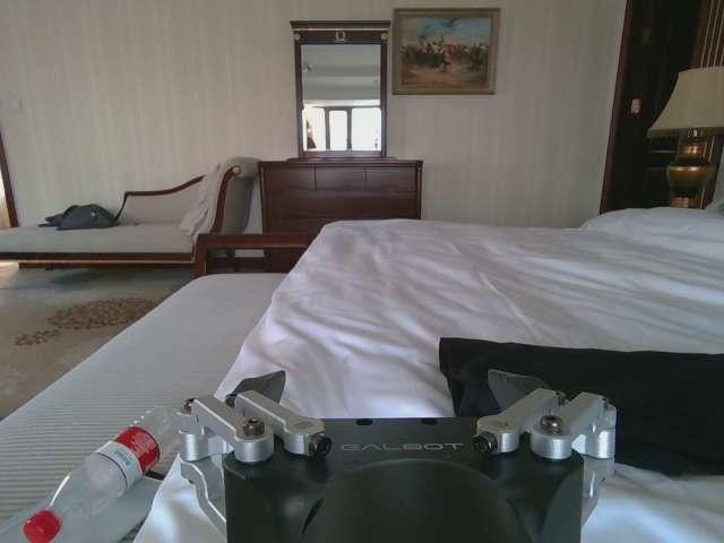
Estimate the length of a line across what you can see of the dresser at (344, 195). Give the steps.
Actual size ≈ 114.2 cm
Edge pixels: (261, 195), (421, 195)
Size in pixels = 421 − 261 = 160 px
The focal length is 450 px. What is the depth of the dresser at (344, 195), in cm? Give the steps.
Distance from the camera = focal length × actual size / size in pixels = 450 × 114.2 / 160 = 321.2 cm
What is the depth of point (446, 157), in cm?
360.2
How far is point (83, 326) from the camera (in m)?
2.43
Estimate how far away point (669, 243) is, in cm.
133.3
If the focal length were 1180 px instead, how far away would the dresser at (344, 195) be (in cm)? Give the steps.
Distance from the camera = focal length × actual size / size in pixels = 1180 × 114.2 / 160 = 842.2 cm
